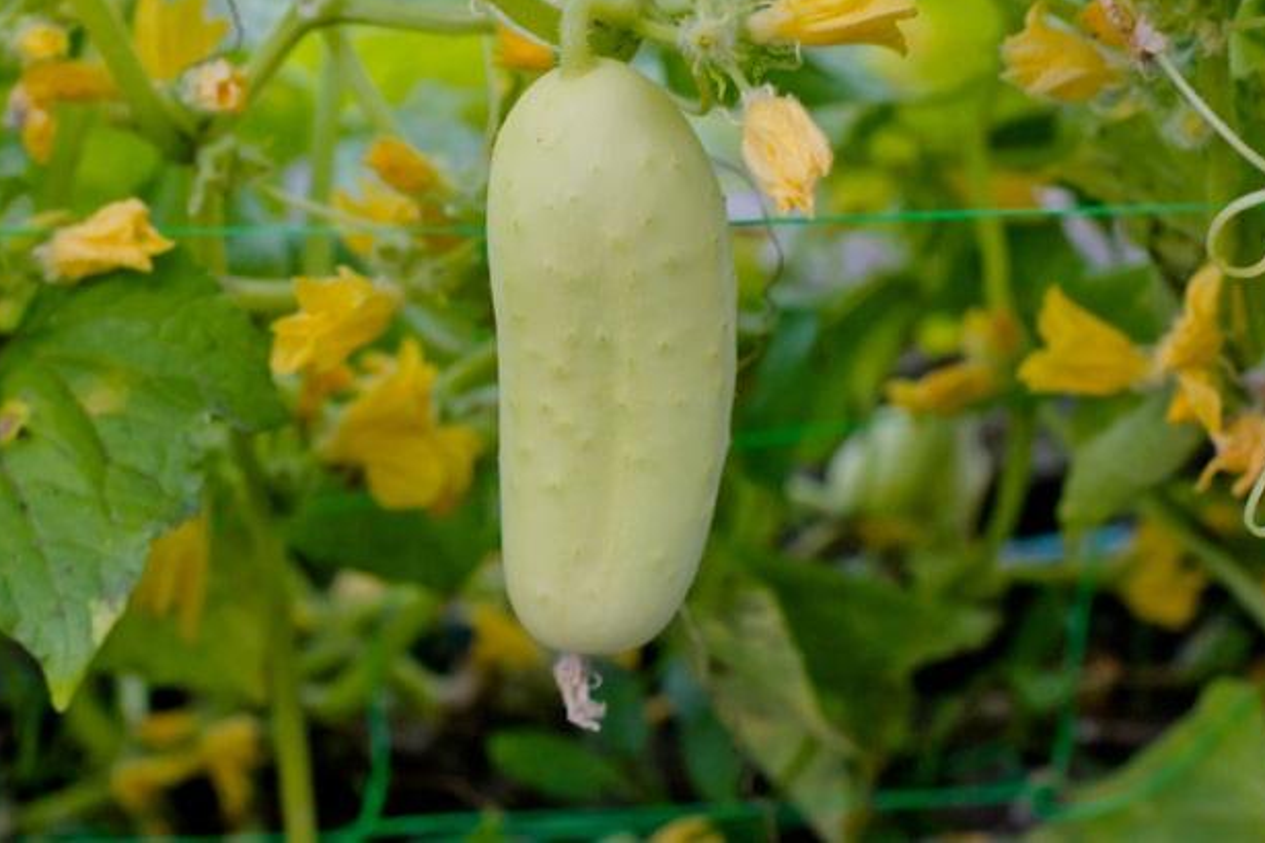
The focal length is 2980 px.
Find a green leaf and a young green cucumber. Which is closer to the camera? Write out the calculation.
Green leaf: pixel (91, 455), depth ≈ 59.7 cm
Young green cucumber: pixel (607, 356), depth ≈ 49.1 cm
Comparison: 49.1 < 59.7
Answer: young green cucumber
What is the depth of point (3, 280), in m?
0.623
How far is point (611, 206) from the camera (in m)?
0.482
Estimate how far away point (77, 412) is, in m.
0.606
